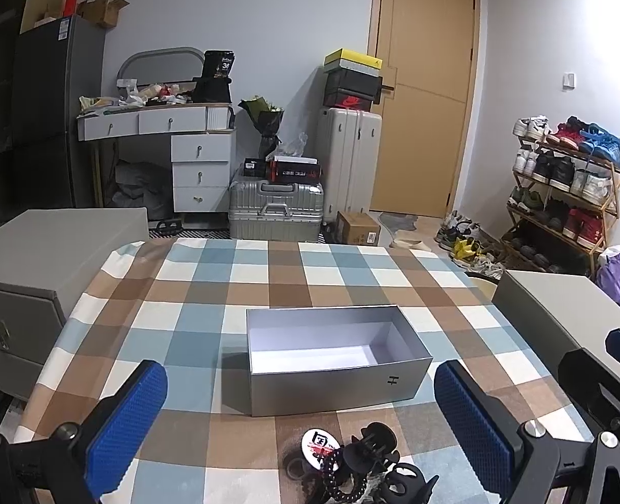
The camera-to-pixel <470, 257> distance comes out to 1.60 metres.
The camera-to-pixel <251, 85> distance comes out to 1.88 metres.
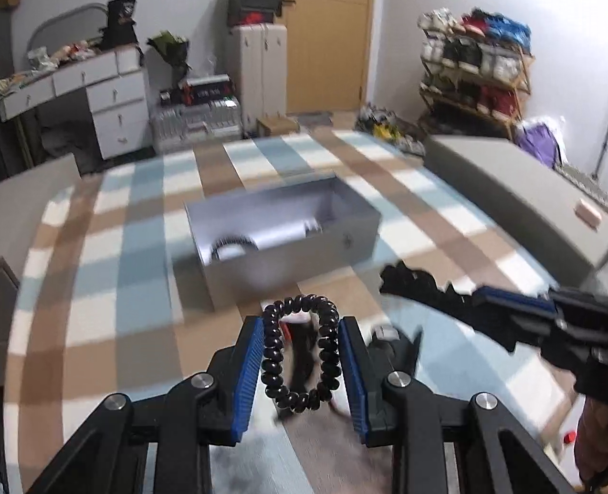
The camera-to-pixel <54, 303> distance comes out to 0.24 metres.
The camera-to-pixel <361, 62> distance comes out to 2.11 metres.
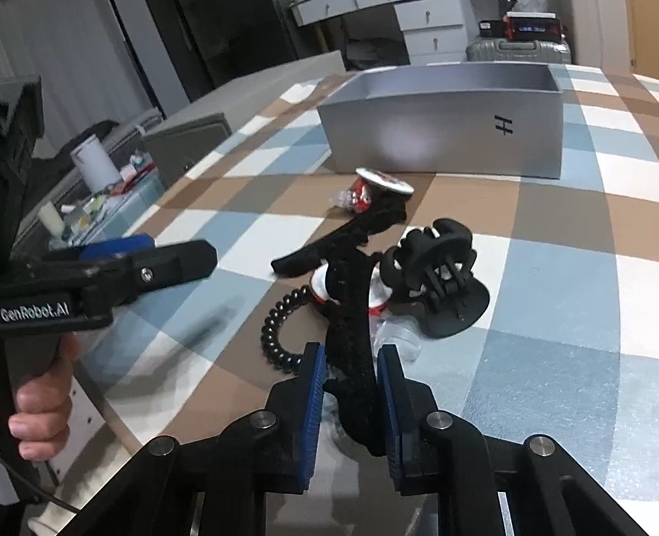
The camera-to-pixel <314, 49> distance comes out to 1.85 metres.
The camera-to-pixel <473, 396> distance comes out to 0.12 metres.
